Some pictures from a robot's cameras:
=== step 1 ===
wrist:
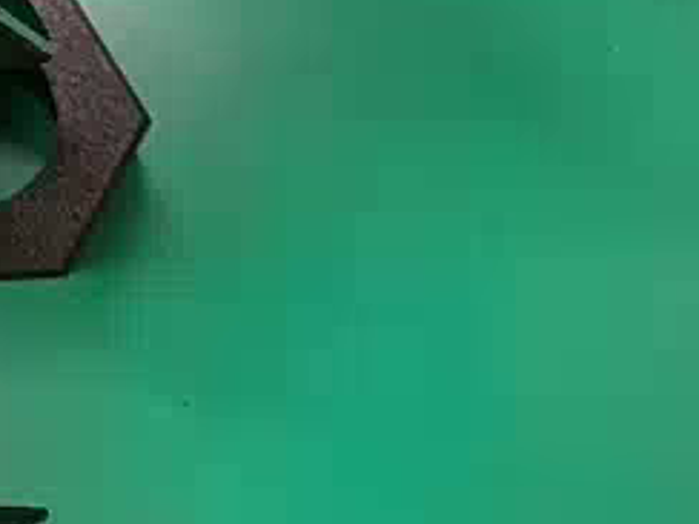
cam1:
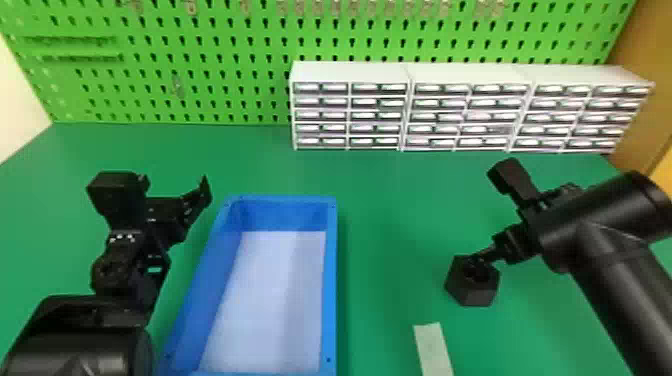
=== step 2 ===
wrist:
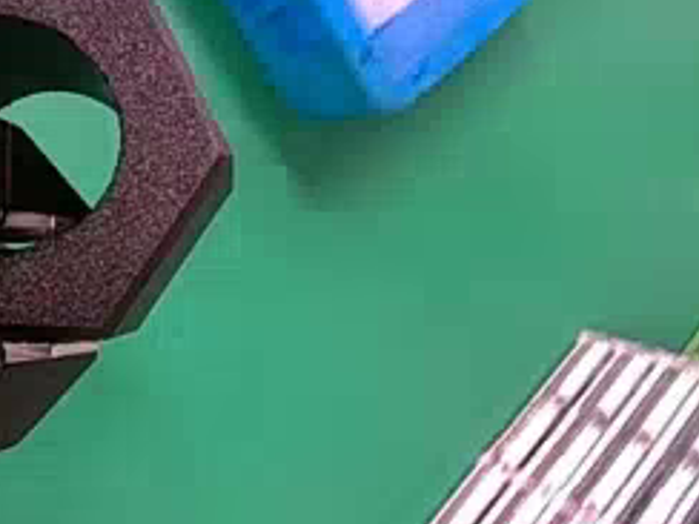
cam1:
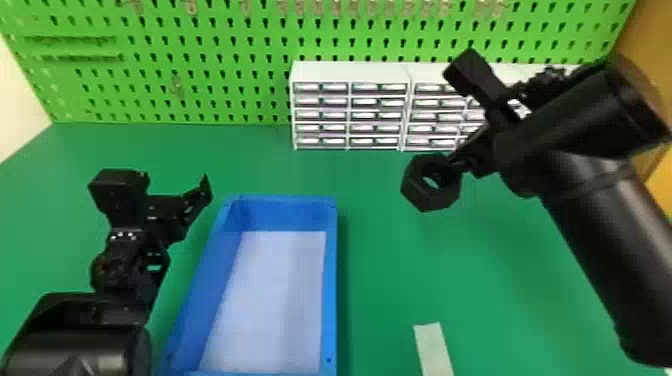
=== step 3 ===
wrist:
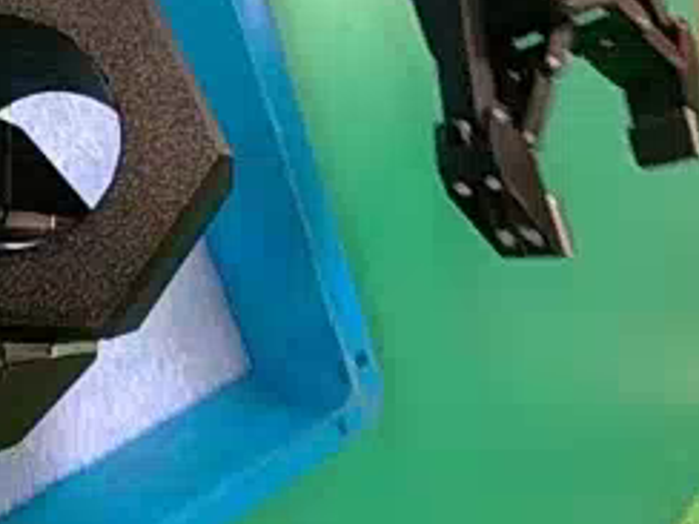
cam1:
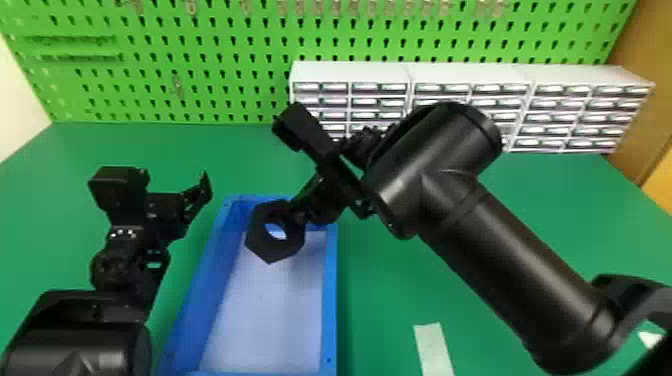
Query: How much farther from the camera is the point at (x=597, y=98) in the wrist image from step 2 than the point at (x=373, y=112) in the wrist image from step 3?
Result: 122mm.
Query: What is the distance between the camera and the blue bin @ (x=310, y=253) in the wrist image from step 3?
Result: Around 302mm.
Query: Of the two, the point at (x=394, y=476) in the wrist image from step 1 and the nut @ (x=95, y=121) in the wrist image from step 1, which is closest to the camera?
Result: The nut @ (x=95, y=121) in the wrist image from step 1.
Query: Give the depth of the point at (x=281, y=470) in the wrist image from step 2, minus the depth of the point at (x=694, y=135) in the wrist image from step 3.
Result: 219mm.
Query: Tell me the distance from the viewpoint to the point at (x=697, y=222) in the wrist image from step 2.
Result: Around 692mm.
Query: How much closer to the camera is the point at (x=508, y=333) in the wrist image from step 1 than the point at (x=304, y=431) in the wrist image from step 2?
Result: 185mm.
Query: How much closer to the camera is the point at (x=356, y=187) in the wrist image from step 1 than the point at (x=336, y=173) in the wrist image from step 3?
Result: 177mm.
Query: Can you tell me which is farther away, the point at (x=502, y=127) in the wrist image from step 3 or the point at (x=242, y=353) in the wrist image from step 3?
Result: The point at (x=242, y=353) in the wrist image from step 3.
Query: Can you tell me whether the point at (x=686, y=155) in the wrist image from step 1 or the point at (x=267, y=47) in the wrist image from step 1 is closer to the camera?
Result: The point at (x=267, y=47) in the wrist image from step 1.
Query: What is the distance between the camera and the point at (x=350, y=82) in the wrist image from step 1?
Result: Around 259mm.
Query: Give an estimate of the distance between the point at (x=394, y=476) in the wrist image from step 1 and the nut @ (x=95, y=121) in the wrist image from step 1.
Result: Around 185mm.
